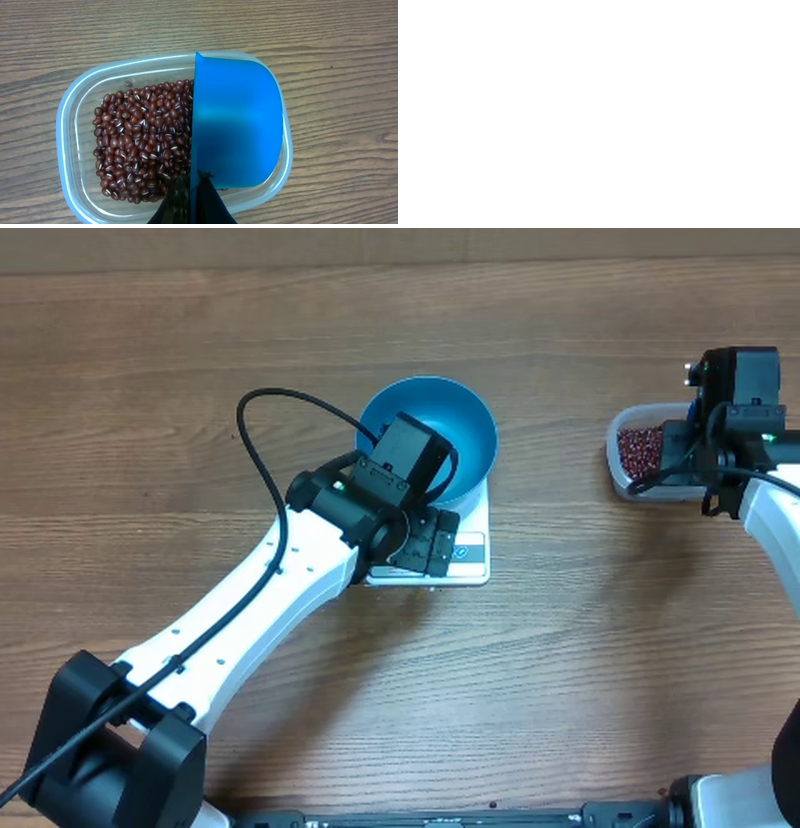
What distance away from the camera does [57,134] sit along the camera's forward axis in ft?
0.416

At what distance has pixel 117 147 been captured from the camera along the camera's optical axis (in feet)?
0.518

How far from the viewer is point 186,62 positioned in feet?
0.485

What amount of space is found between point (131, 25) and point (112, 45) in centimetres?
3.0

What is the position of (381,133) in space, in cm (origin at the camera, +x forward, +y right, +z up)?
(24.2, 22.4, -2.7)

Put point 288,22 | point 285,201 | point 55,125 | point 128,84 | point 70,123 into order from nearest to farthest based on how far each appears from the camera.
point 70,123 < point 128,84 < point 55,125 < point 285,201 < point 288,22

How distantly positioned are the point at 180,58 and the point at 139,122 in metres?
0.059

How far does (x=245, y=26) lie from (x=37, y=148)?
9.88 inches

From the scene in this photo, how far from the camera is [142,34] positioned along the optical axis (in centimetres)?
21.6

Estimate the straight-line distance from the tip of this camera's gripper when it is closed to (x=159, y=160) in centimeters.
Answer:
7.1

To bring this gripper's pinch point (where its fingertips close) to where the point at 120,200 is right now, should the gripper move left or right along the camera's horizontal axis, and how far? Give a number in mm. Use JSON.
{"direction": "left", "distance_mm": 58}

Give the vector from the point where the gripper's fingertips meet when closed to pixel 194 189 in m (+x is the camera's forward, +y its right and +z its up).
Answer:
(-0.016, -0.001, 0.004)

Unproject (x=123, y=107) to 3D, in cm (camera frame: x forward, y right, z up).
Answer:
(16.2, -5.9, 0.2)

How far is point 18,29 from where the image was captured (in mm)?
200

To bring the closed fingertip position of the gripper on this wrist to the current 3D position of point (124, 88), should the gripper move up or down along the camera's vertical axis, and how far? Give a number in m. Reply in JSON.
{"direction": "up", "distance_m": 0.053}

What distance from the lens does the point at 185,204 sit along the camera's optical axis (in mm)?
65

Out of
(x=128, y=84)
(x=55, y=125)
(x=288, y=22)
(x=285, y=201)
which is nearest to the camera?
(x=128, y=84)

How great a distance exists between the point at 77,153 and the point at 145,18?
0.156 meters

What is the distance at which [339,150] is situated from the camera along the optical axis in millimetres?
232

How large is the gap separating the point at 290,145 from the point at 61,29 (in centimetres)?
24.1

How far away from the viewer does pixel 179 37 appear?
0.725 ft

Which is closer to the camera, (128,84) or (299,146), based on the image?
(128,84)

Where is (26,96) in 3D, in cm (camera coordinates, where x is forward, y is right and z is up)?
(19.4, -16.6, 1.4)

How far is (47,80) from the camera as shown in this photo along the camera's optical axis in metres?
0.198

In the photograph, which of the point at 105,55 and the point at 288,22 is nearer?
the point at 105,55

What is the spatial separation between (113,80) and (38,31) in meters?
0.131

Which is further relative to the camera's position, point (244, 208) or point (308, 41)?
point (308, 41)
